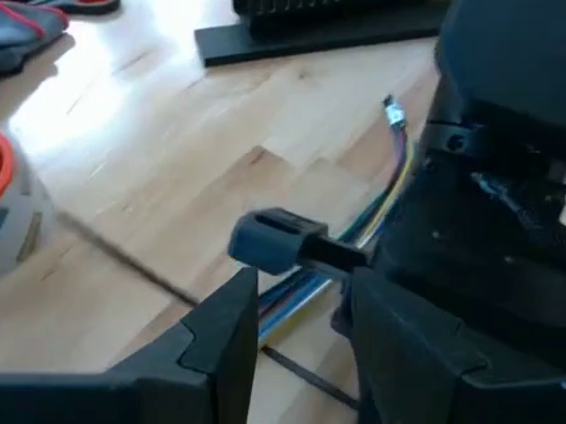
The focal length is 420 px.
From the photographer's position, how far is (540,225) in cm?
14.0

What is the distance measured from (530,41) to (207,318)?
0.309 feet

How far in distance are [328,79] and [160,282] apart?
0.238 meters

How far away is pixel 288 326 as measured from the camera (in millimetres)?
252

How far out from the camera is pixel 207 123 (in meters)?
0.344

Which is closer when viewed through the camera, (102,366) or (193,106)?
(102,366)

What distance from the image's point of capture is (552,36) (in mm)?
96

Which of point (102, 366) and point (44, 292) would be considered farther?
point (44, 292)

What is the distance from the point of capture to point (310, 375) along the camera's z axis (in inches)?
9.29

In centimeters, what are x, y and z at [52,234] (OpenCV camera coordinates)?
(-15.8, 1.5, 27.7)

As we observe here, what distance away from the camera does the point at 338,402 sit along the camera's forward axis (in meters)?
0.230

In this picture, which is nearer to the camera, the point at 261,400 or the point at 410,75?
the point at 261,400

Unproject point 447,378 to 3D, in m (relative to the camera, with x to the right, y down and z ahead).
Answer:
(0.023, 0.024, 0.060)

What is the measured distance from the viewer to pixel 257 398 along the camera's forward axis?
0.749 feet

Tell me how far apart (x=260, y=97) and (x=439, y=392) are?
0.332 meters

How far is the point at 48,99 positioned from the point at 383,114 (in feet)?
0.952

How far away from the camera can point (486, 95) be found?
0.102 meters
